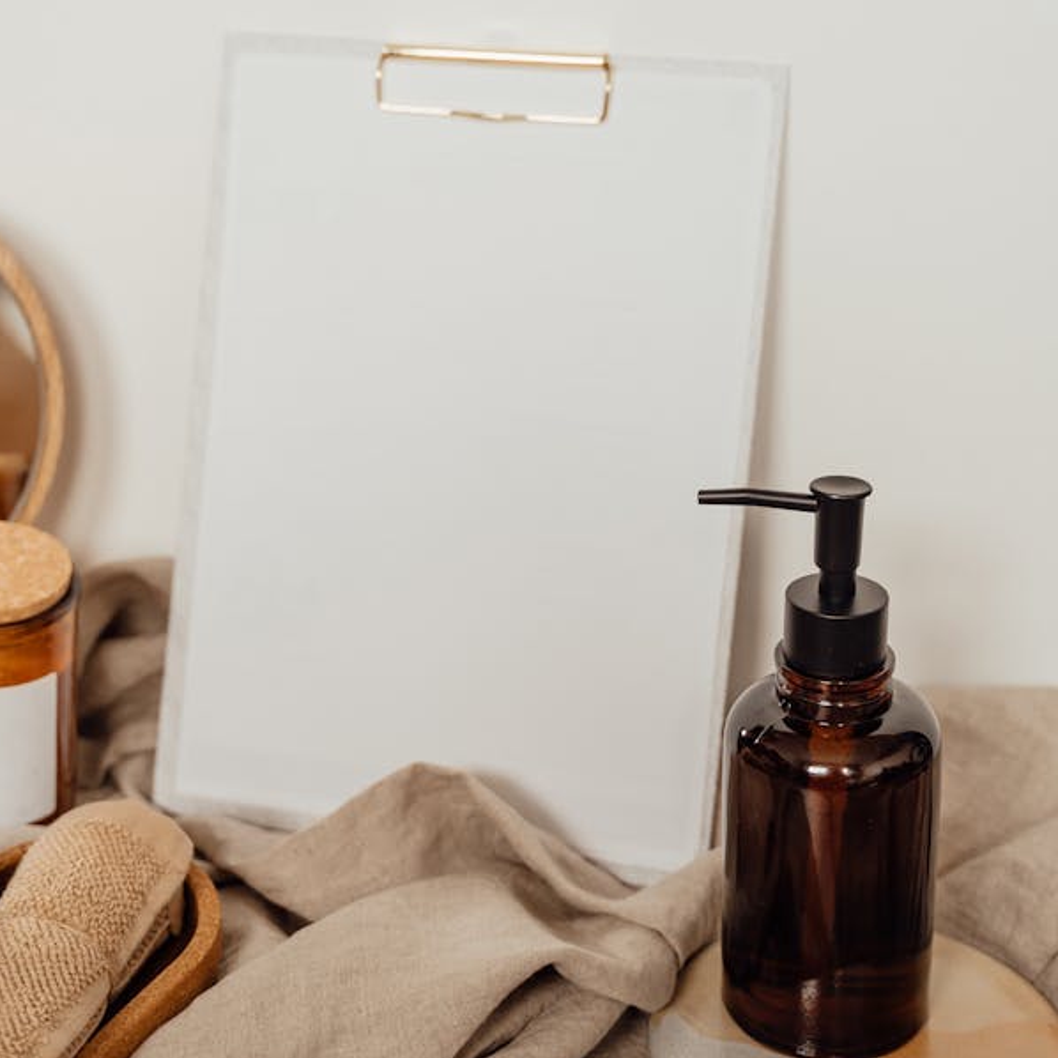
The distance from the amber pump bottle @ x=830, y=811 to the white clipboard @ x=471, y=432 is 23.3 cm.
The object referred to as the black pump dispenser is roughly 6.5 cm long.
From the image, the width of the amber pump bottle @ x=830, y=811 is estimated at 7.3 cm.
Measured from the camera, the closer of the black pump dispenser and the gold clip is the black pump dispenser.
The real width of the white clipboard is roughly 22.1 cm.
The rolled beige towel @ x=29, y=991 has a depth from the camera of 93.2 cm.
